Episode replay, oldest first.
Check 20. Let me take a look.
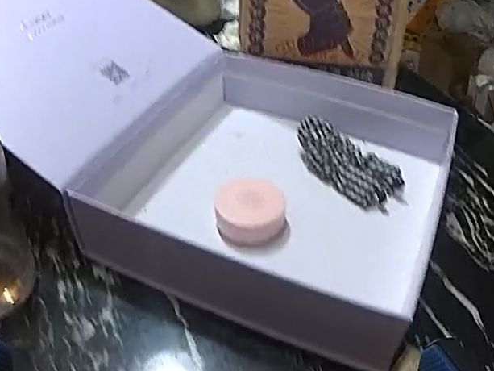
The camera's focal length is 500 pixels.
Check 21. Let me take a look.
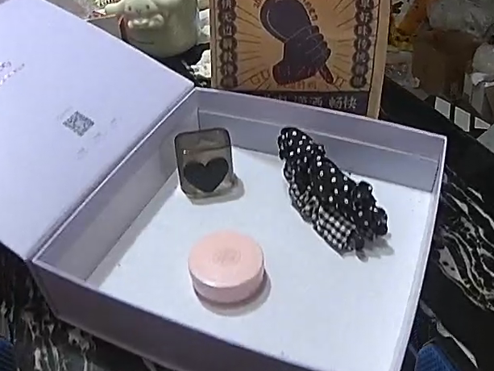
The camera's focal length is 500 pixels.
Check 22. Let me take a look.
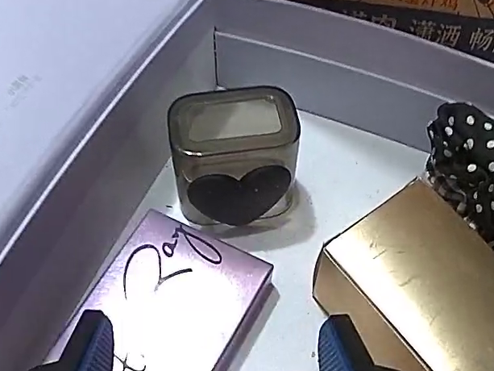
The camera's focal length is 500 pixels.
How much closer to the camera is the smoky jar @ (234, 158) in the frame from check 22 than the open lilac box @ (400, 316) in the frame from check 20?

0.071 m

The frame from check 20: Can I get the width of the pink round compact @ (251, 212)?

0.049 m

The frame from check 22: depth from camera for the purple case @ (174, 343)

0.151 m

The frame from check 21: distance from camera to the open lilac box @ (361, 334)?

0.293 m

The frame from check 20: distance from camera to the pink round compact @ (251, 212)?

0.337 m

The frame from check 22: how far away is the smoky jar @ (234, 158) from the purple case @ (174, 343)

0.062 m

